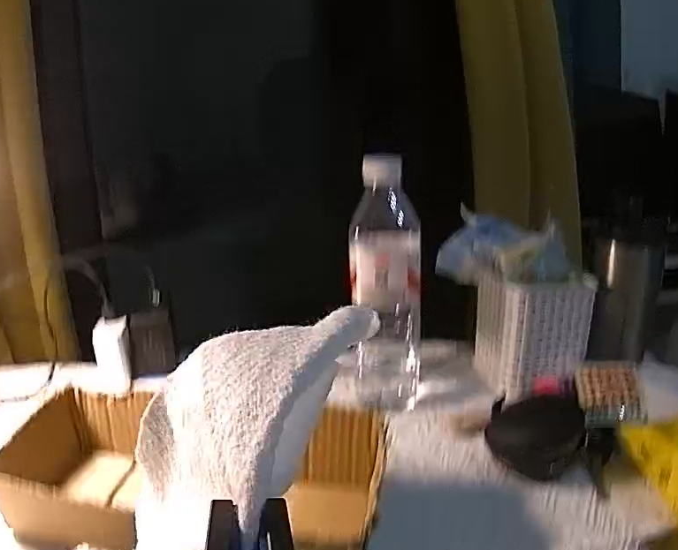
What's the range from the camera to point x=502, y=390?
19.9 inches
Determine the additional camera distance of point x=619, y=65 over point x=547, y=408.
39.7 inches
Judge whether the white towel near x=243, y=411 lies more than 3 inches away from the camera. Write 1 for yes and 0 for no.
1
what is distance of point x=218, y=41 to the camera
34.8 inches
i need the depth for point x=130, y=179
34.5 inches
